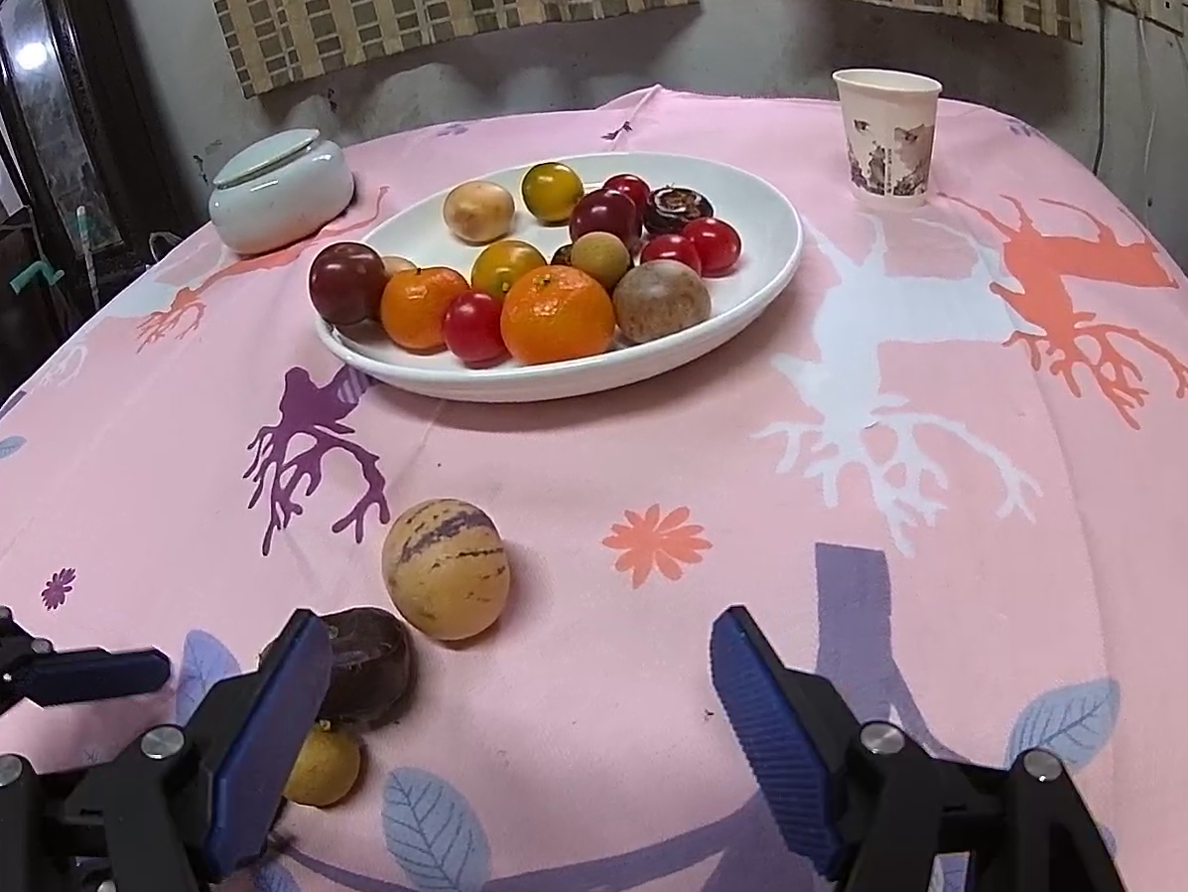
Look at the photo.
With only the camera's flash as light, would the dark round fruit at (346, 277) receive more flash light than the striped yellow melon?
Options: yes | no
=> no
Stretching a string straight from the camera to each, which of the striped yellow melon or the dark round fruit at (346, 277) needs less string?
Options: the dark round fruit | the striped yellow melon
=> the striped yellow melon
